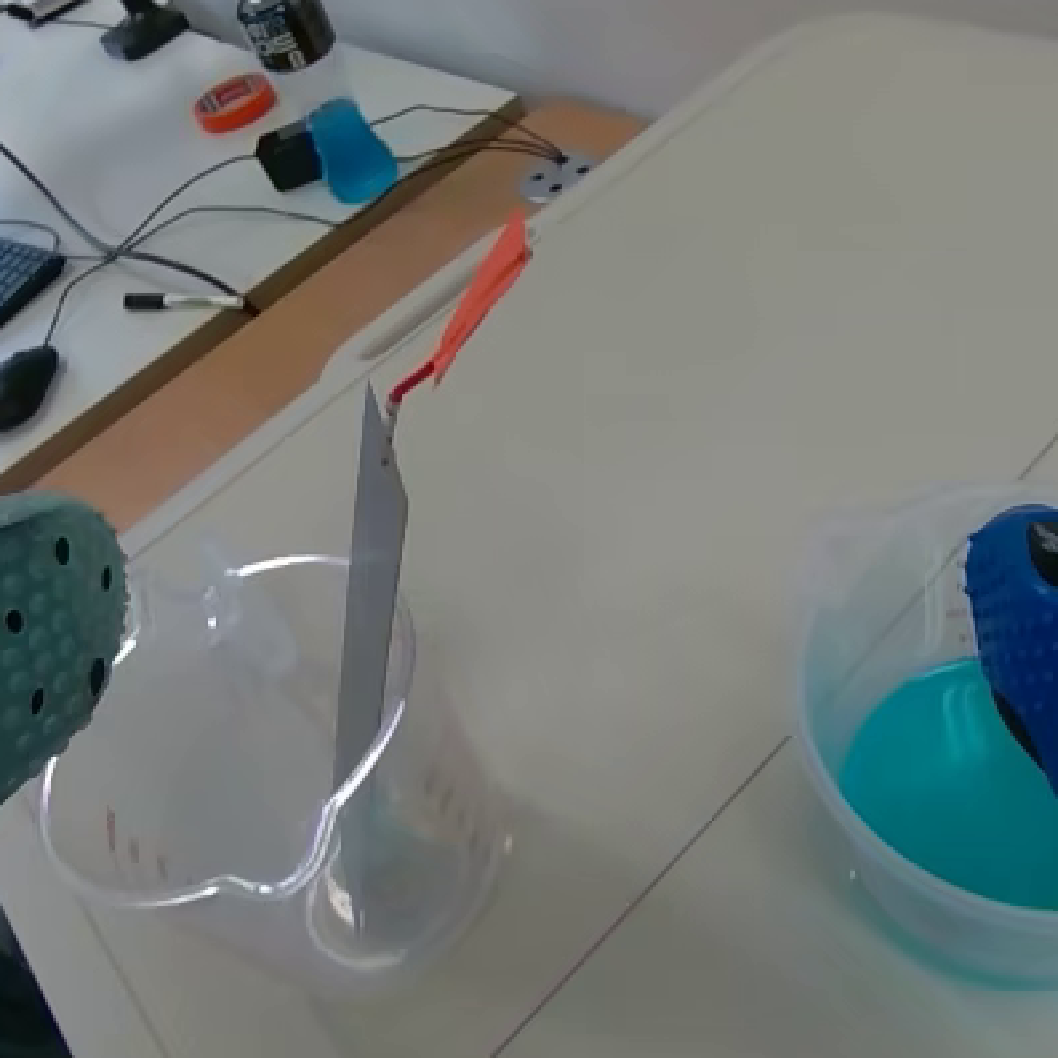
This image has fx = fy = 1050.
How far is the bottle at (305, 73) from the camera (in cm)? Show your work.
True span ~ 6.0 cm
Edges: (278, 87), (340, 56)
Span in pixels = sqrt((340 - 278)**2 + (87 - 56)**2) = 69 px
Distance = focal length * true span / span in pixels = 1050 * 6.0 / 69 = 91.3 cm
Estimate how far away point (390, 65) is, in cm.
114.5
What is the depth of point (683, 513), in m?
0.37
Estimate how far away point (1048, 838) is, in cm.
24.8
